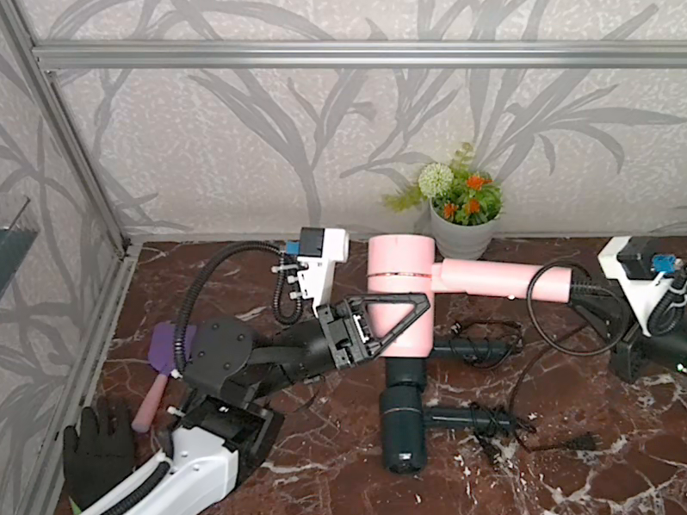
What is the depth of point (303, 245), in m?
0.632
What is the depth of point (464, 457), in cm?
94.6
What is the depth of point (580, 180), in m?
1.184
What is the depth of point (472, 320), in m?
1.103
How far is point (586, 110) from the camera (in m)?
1.065
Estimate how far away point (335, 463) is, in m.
0.939
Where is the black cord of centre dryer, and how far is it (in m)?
(457, 325), 1.081 m
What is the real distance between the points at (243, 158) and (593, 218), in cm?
67.9
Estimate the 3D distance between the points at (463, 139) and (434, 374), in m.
0.411
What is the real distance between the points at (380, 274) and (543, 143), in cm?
62.6
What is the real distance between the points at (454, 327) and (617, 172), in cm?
42.9
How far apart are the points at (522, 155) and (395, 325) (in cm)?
64.5
